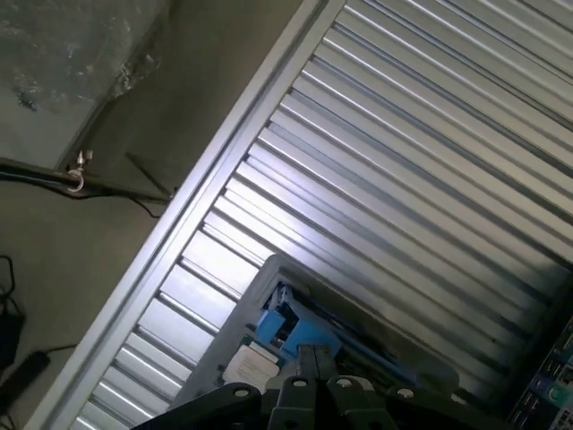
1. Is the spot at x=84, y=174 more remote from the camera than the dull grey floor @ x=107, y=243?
no
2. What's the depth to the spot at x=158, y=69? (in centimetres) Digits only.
120.7
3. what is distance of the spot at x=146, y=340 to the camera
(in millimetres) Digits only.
339
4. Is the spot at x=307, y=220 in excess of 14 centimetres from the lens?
yes
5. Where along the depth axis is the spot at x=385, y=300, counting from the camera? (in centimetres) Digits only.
33.6
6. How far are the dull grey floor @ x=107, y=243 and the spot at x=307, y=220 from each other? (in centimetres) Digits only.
103.1
